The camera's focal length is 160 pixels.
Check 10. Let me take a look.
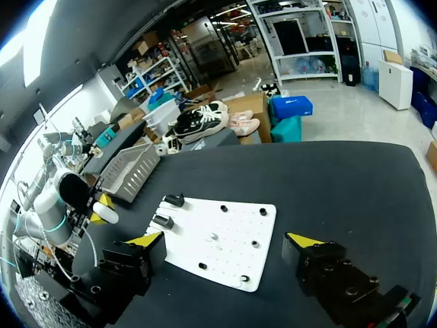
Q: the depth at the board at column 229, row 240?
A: Roughly 26.1 cm.
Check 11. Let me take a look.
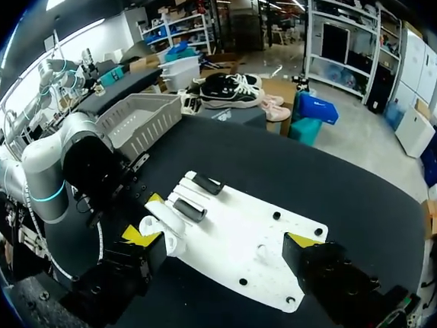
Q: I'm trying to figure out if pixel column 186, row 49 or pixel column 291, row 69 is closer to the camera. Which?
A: Pixel column 186, row 49.
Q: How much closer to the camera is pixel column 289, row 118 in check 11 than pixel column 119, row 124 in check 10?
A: 116.1 cm.
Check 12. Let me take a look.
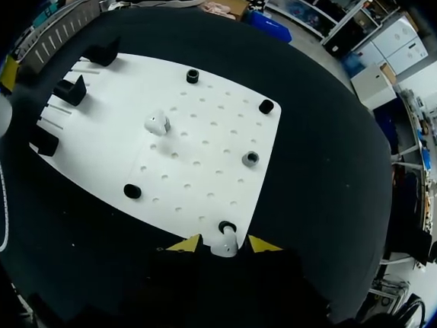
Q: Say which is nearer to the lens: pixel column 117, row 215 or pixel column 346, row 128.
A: Pixel column 117, row 215.
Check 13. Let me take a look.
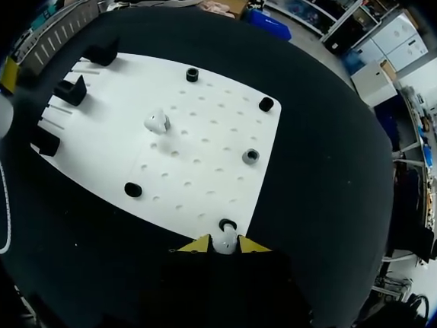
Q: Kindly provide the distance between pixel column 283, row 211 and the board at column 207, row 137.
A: Roughly 10.0 cm.
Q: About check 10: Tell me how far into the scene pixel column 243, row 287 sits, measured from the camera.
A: Roughly 18.9 cm.
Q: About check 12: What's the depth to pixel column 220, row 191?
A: Roughly 13.1 cm.
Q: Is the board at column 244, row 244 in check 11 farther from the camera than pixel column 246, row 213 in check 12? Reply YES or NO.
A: YES.
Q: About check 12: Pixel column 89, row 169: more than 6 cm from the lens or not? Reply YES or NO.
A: YES.
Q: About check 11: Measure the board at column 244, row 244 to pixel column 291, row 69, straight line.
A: Roughly 352.8 cm.
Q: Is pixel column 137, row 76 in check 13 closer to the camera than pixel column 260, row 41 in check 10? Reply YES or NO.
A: YES.
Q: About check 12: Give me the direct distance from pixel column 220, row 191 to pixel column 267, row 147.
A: Roughly 6.2 cm.
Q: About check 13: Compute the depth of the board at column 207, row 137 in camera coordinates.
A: Roughly 13.8 cm.
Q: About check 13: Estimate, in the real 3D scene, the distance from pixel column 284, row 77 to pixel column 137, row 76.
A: Roughly 18.3 cm.
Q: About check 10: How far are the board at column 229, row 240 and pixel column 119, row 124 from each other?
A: Roughly 267.4 cm.
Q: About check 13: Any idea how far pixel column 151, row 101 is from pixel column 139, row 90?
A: Roughly 2.2 cm.
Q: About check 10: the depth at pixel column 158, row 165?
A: Roughly 59.9 cm.
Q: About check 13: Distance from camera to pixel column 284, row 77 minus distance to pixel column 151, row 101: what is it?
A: Roughly 4.8 cm.
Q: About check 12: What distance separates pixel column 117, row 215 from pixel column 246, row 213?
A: Roughly 11.3 cm.
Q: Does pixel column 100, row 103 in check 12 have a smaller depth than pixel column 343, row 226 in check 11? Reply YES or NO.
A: YES.
